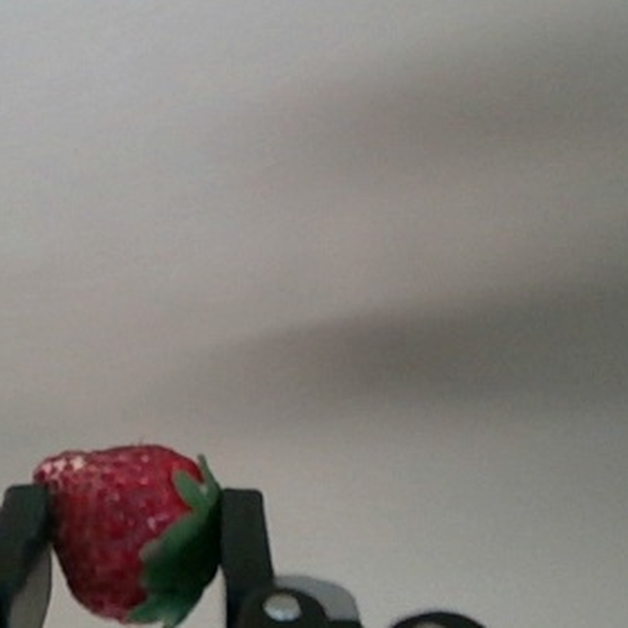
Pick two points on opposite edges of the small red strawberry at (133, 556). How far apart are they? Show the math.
Real size ~ 3.0 cm
Edge pixels: (123, 448), (140, 622)
Size in pixels = sqrt((140 - 123)**2 + (622 - 448)**2) = 175 px
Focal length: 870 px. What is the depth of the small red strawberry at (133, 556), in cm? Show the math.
Depth = focal length * real size / size in pixels = 870 * 3.0 / 175 = 14.9 cm
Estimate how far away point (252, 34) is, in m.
0.239
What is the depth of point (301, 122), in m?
0.243
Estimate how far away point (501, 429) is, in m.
0.255
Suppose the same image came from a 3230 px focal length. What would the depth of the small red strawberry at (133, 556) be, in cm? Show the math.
Depth = focal length * real size / size in pixels = 3230 * 3.0 / 175 = 55.4 cm
